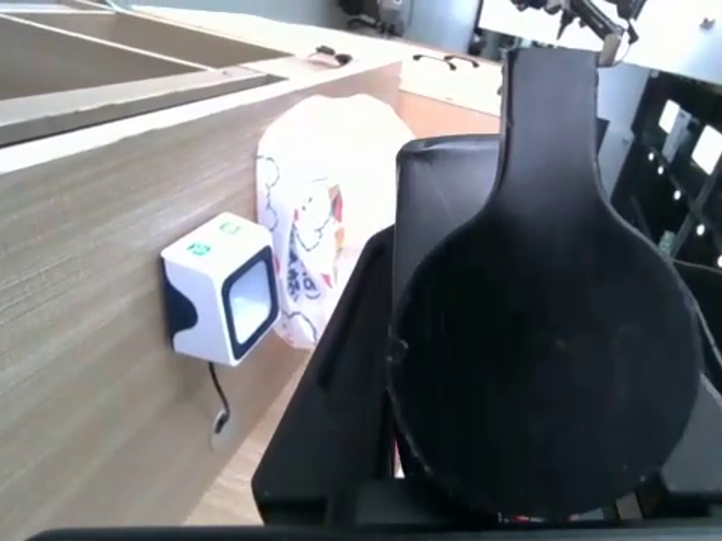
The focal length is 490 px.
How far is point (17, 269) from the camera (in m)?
0.287
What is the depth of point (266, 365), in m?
0.713
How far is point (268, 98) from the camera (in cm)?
50.1
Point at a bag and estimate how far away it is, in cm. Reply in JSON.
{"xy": [331, 143], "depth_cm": 53.4}
